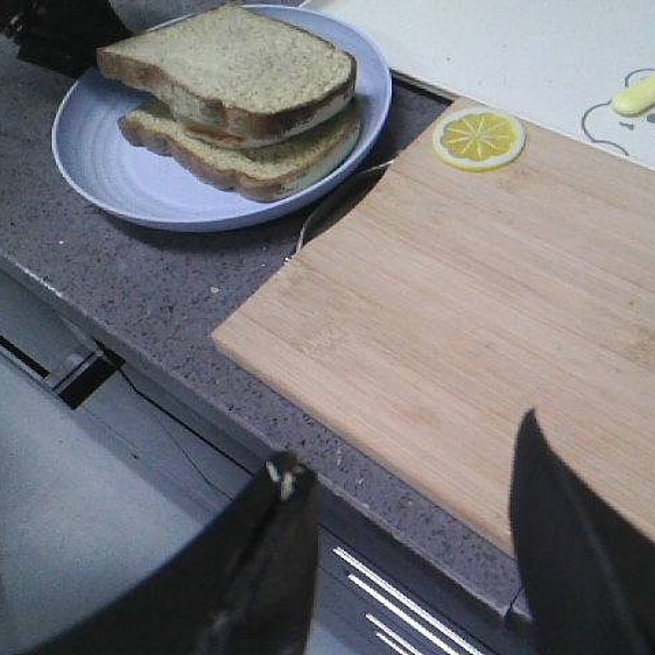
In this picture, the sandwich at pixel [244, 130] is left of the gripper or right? That's left.
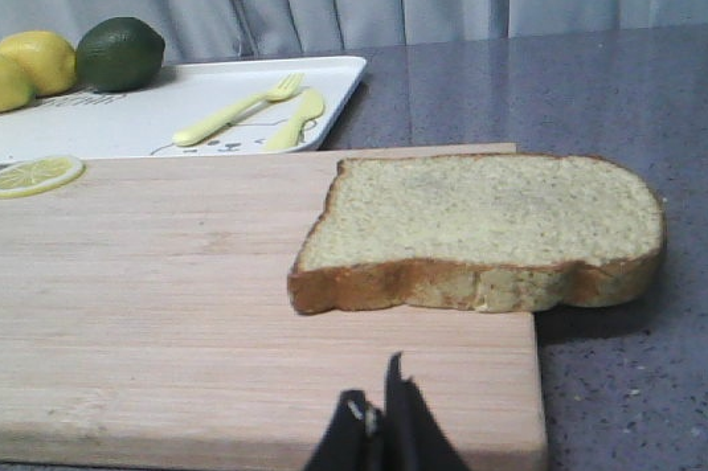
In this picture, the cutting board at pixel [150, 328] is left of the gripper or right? That's left.
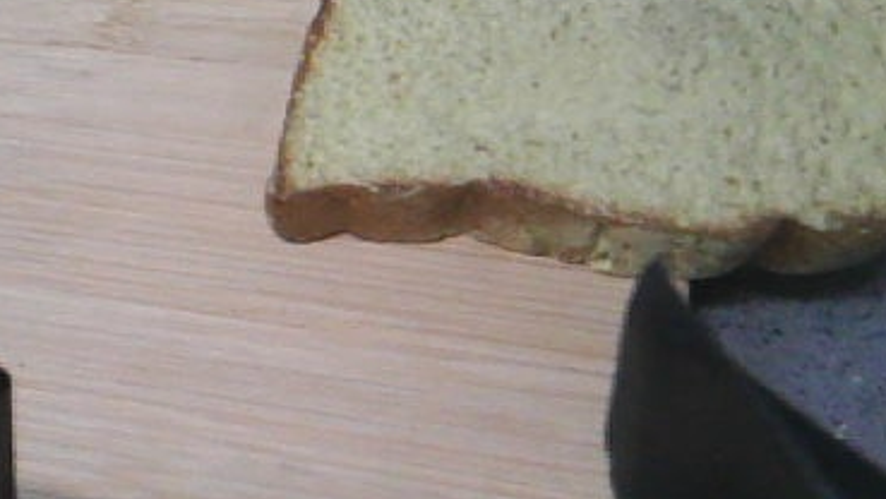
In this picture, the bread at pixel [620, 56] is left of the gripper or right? That's right.
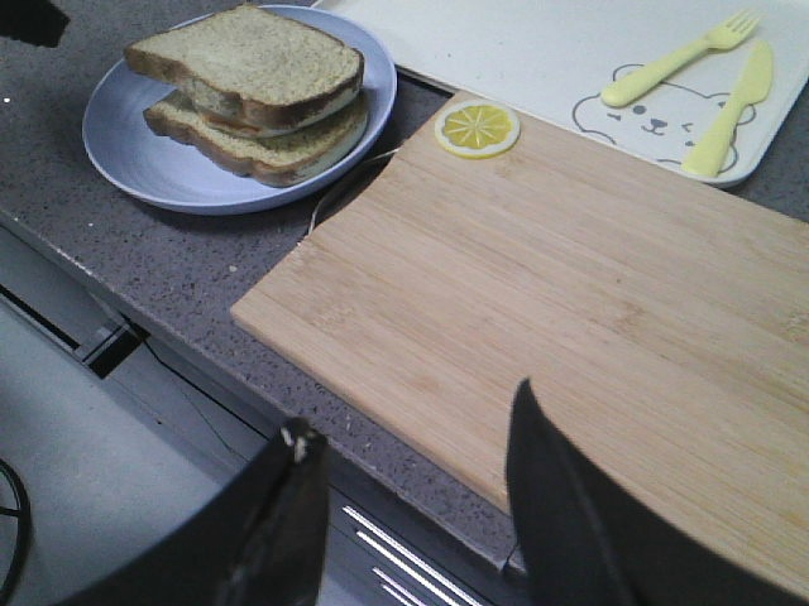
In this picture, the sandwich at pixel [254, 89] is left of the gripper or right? That's left.
